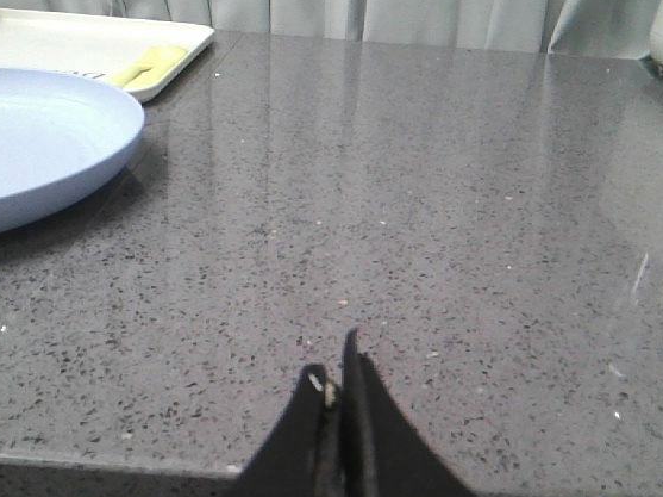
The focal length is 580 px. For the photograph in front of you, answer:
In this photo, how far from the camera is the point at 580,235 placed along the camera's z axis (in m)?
0.320

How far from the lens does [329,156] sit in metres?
0.392

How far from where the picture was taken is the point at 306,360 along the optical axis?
0.720ft

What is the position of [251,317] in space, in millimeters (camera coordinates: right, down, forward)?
(-33, 28, 239)

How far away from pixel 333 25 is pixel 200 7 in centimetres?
16.1

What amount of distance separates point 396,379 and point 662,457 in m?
0.088

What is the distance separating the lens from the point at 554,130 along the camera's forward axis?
0.471 meters

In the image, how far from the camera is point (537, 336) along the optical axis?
0.242m

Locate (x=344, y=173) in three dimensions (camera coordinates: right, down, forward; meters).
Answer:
(0.008, -0.048, 0.371)

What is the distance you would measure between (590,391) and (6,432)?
198 millimetres

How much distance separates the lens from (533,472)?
7.22 inches

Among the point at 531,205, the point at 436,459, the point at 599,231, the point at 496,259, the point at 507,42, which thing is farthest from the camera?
the point at 507,42

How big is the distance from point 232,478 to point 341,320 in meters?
0.084

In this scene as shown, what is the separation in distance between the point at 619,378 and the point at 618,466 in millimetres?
45

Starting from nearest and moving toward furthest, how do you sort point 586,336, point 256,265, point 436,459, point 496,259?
1. point 436,459
2. point 586,336
3. point 256,265
4. point 496,259

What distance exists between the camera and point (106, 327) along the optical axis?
22.8 centimetres

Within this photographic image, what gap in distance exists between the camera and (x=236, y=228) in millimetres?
302

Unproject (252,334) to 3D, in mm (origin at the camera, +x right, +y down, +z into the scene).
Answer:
(-31, 34, 231)

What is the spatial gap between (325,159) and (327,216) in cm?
8.1

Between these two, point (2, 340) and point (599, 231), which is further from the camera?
point (599, 231)

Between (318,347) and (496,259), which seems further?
(496,259)

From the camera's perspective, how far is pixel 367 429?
86 mm
